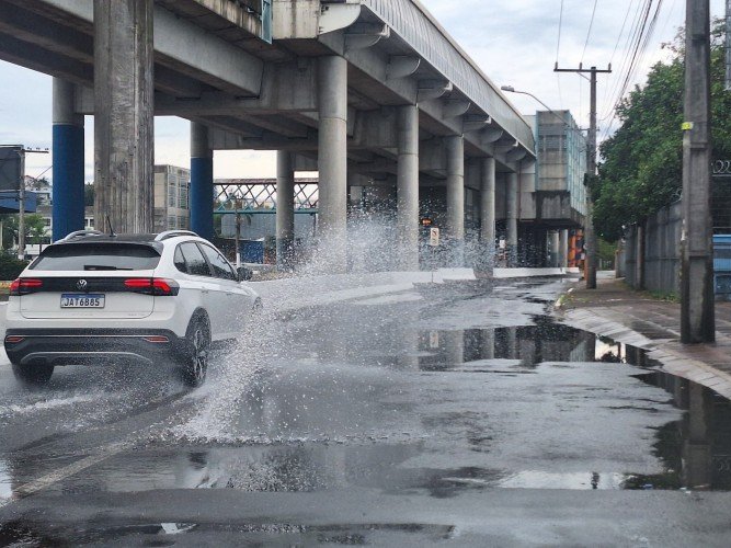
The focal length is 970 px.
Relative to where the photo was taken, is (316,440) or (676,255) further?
(676,255)

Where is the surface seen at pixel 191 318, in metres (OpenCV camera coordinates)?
(-1.86, 0.47, 10.32)

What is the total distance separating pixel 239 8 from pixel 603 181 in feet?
73.0

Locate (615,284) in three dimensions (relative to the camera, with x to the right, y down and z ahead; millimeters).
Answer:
(12465, 519, 48229)

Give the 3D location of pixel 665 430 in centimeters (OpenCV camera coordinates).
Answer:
(244, 127, 786)

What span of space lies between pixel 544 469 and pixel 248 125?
44.5 metres

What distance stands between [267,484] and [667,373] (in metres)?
7.54

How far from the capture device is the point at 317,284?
106ft

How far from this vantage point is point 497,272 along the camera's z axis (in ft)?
223

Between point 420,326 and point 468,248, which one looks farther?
point 468,248

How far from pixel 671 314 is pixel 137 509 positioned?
1882 centimetres

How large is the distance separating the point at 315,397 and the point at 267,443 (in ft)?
8.06

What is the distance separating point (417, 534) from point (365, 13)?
109 ft

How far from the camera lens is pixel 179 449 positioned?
7.06m

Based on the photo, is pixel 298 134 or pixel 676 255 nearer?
pixel 676 255

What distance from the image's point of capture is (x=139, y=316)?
9.93 metres

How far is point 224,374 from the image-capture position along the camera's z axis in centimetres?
1150

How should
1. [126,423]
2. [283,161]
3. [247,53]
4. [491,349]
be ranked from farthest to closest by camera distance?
[283,161] > [247,53] > [491,349] > [126,423]

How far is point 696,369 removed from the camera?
12.1 meters

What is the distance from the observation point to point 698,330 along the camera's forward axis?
14.9m

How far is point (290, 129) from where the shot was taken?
165 ft

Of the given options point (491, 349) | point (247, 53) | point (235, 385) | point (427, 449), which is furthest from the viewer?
point (247, 53)

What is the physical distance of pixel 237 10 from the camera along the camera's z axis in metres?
31.2
